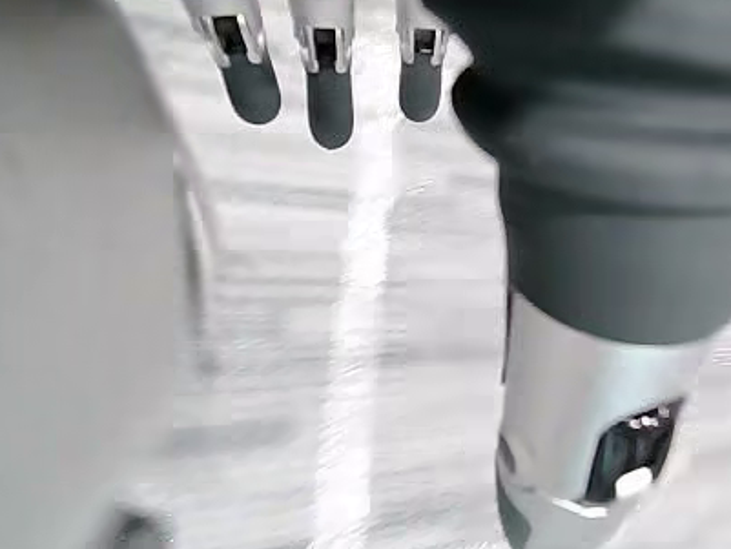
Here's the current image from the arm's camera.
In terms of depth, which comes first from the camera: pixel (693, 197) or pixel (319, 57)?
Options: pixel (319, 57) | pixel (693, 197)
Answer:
pixel (693, 197)
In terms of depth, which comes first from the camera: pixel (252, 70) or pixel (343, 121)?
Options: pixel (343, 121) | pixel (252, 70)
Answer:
pixel (252, 70)
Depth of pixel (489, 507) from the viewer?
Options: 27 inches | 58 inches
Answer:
27 inches
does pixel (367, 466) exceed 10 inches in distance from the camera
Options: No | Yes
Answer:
Yes
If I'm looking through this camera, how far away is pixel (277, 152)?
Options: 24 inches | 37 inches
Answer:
24 inches
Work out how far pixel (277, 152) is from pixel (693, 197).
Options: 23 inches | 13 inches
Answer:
23 inches
